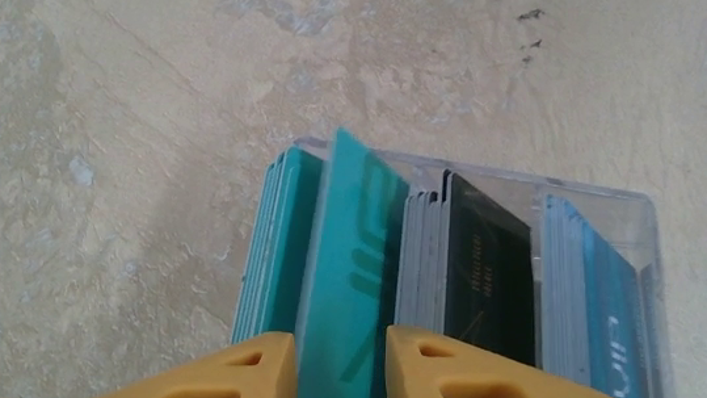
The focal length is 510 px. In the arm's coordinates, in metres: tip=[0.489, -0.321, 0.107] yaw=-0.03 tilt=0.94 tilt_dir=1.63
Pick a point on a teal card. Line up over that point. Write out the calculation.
Teal card: pixel (344, 271)
Where the gripper would land: (345, 358)
Offset right in the picture ≈ 0.000 m
Offset up in the picture ≈ 0.018 m
Picture right, in the arm's axes = (cos(yaw), sin(yaw)) = (cos(-0.03), sin(-0.03)) = (1.000, -0.030)
Picture up, in the arm's axes = (-sin(yaw), cos(yaw)) = (0.030, 1.000)
Move = offset right × picture right + offset up × picture up = 0.000 × (1.000, -0.030) + 0.018 × (0.030, 1.000) = (0.001, 0.018) m
Target = tip + move = (0.489, -0.321) + (0.001, 0.018) = (0.490, -0.303) m
Distance to move = √(0.001² + 0.018²) = 0.018 m
Lined up before moving (within 0.02 m)? 0.018 < 0.02, so yes
